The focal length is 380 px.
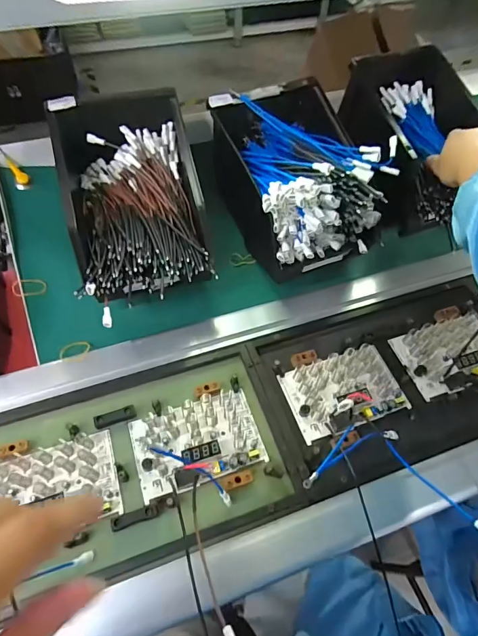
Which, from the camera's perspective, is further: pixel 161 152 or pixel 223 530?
pixel 161 152

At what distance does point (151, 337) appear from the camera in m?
0.494

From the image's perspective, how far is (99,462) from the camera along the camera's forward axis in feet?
1.306

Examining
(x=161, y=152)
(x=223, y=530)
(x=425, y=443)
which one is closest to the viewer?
(x=223, y=530)

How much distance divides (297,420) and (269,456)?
2.19 inches

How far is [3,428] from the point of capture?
0.412 meters

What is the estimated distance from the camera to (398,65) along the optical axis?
2.070ft

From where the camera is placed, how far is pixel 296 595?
18.11 inches

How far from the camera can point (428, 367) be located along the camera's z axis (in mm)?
475

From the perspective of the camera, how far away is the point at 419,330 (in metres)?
0.488

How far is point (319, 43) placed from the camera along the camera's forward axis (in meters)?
1.149

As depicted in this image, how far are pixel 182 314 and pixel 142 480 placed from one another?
0.215 m

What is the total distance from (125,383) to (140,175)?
0.874 feet

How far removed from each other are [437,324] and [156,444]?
0.388 meters

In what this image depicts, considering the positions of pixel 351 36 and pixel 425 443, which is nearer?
pixel 425 443

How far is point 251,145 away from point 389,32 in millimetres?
956

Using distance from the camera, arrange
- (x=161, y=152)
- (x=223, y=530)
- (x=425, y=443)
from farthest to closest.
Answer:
(x=161, y=152) > (x=425, y=443) > (x=223, y=530)

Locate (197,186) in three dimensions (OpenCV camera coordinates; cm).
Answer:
(-4.8, -15.0, 44.5)

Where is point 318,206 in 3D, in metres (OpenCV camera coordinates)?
(0.090, -0.126, 0.438)

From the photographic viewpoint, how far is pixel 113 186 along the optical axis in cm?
51.2

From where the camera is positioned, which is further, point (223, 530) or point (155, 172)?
point (155, 172)

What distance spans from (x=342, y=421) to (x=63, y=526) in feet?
1.131

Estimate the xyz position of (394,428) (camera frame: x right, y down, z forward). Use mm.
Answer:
(182, 130, 431)
